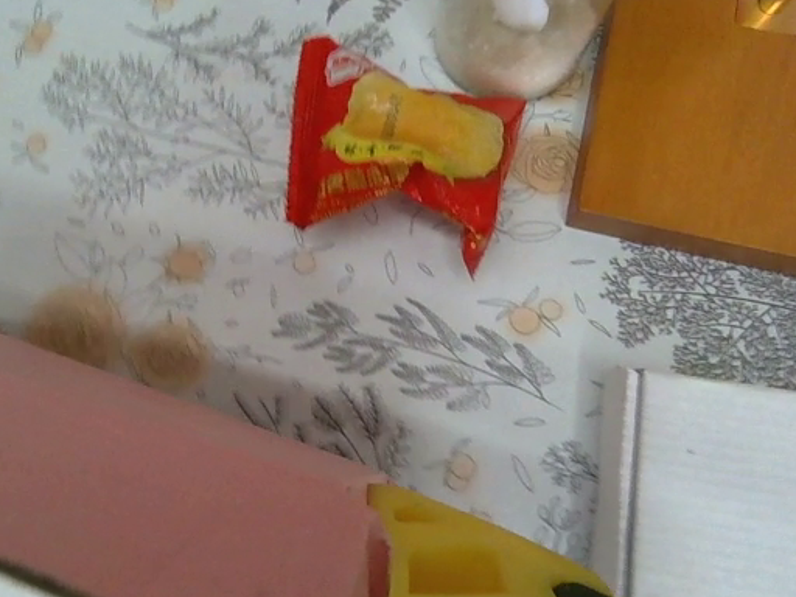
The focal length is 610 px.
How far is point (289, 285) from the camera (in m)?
0.244
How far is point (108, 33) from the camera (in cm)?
27.8
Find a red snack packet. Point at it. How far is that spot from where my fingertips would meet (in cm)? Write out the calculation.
Where the fingertips would meet: pixel (360, 518), depth ~ 9.3 cm
Red snack packet: pixel (342, 170), depth ~ 21.7 cm
Ahead = object depth - fingertip depth = 21.7 - 9.3 = 12.4 cm
Right of the fingertips ~ -0.5 cm
Down from the fingertips ~ -7.7 cm
Total distance = sqrt(ahead**2 + right**2 + down**2) = sqrt(12.4**2 + (-0.5)**2 + (-7.7)**2) = 14.6 cm
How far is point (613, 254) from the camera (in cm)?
23.9
